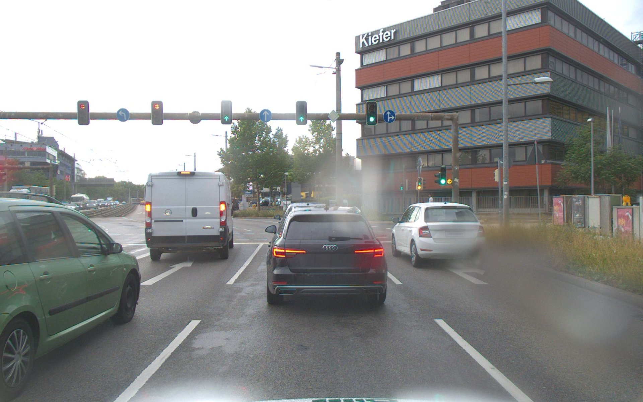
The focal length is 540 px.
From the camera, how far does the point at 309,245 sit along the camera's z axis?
7.31 m

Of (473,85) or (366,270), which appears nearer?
(366,270)

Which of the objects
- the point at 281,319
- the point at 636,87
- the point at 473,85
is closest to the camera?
the point at 281,319

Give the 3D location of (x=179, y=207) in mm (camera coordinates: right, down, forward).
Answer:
(-3709, 234, 13594)

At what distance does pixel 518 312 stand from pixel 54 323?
574 centimetres

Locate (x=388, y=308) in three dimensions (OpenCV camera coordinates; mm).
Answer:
(882, 1492, 7657)

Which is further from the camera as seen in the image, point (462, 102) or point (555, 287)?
point (462, 102)

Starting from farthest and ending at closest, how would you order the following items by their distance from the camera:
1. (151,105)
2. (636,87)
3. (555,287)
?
(636,87), (151,105), (555,287)

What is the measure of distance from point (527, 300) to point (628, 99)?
7009cm

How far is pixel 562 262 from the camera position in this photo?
11487 millimetres

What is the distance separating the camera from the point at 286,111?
82.4 feet

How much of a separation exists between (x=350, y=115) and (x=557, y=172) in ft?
103

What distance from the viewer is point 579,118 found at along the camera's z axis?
184 ft

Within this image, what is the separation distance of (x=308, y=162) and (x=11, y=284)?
44453 millimetres

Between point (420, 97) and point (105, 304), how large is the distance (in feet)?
180

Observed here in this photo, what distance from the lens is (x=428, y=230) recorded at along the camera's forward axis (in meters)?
12.2

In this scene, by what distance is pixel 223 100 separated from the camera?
24555mm

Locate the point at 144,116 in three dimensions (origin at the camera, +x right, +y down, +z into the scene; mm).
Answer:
(-8321, -3535, 24734)

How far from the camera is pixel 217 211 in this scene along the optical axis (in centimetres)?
1369

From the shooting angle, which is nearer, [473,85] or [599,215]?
[599,215]

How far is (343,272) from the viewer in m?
7.26

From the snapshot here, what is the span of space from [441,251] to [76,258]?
8339 mm

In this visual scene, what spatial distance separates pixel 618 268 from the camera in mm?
9654
